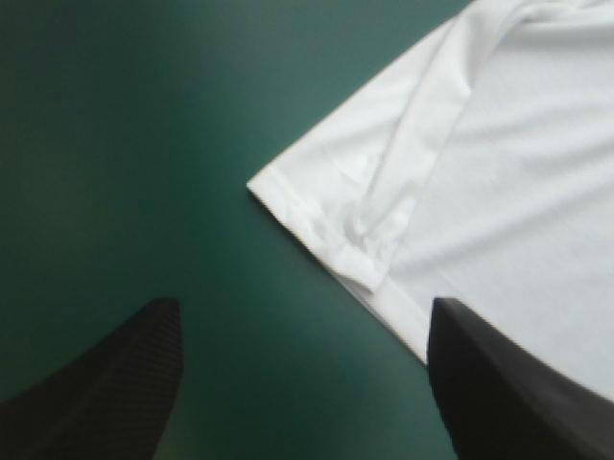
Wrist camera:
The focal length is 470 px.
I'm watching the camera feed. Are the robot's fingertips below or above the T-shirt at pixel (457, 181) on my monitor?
below
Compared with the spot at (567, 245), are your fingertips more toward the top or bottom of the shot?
bottom
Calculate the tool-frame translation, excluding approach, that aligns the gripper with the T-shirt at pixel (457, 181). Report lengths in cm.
10.1 right; 2.3 down
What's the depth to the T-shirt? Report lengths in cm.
31.0
